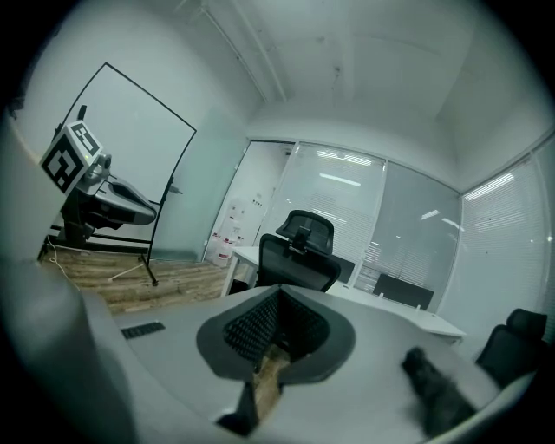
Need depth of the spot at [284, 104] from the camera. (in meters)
I'd estimate 2.22 m.
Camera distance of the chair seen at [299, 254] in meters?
Around 0.74 m.
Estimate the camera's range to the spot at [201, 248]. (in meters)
Approximately 2.20 m.
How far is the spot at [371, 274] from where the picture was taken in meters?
Roughly 1.26 m.
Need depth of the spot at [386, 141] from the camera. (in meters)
The camera is 1.43 m from the spot at [386, 141].
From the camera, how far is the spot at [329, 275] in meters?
Roughly 0.69 m.
